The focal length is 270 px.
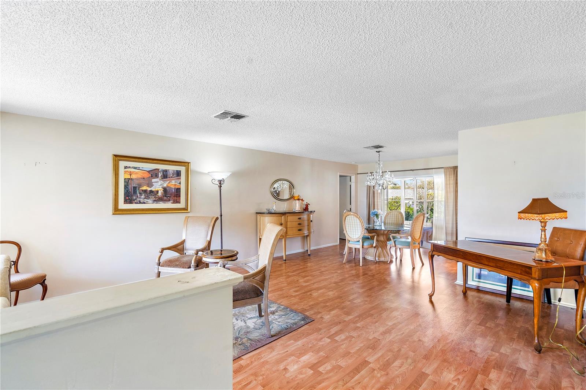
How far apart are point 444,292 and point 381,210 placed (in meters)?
4.02

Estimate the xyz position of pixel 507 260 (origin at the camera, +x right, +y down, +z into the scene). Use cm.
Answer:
(196, 60, 248)

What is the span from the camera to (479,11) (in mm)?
1452

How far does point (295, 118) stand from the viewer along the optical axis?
3.40 meters

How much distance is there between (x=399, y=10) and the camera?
1443 mm

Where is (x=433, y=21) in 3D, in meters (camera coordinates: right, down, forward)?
(0.79, -0.98, 1.54)

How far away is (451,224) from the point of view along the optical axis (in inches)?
248

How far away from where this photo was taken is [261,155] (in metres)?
5.62

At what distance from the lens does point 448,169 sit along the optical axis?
629 centimetres

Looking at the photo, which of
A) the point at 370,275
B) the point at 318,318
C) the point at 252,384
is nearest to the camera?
the point at 252,384

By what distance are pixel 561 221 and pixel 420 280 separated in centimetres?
184

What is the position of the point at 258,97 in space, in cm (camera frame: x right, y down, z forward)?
(-34, -96, 268)

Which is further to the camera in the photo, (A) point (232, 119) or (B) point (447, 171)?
(B) point (447, 171)

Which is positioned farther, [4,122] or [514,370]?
[4,122]

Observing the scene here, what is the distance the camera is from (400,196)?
7387 millimetres

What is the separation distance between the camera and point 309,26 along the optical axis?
1.58m

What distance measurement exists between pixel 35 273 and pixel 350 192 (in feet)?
22.8

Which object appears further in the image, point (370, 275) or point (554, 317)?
point (370, 275)

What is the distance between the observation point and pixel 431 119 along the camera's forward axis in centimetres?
338

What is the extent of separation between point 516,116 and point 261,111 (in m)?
3.05

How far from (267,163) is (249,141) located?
1.09 m

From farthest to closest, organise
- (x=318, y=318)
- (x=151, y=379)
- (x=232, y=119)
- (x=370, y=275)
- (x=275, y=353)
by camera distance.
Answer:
(x=370, y=275) > (x=232, y=119) > (x=318, y=318) > (x=275, y=353) > (x=151, y=379)

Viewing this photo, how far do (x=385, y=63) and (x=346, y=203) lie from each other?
6415mm
